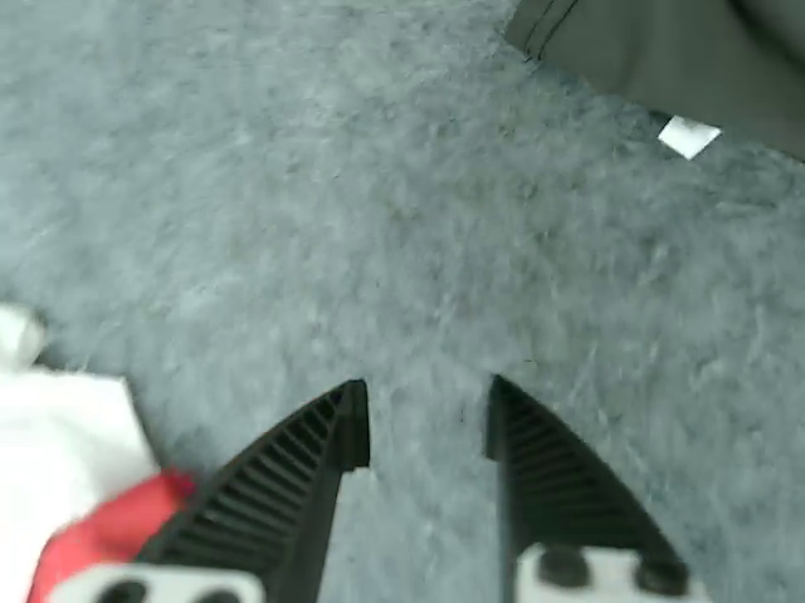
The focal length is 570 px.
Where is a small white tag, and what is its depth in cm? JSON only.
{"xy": [688, 135], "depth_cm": 22.2}
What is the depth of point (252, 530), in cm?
8.7
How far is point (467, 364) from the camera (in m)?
0.231
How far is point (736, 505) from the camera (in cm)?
21.8
